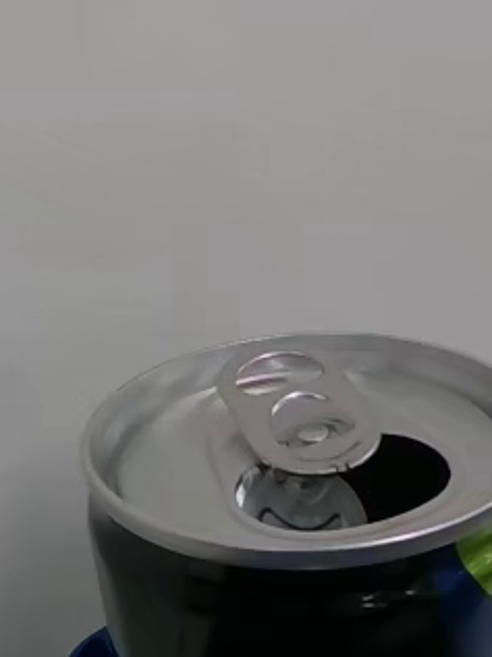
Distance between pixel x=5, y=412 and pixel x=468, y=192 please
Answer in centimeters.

About 12.0 centimetres.

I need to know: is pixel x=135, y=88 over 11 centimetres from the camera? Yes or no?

Yes.

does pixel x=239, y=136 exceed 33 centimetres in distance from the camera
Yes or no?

No.

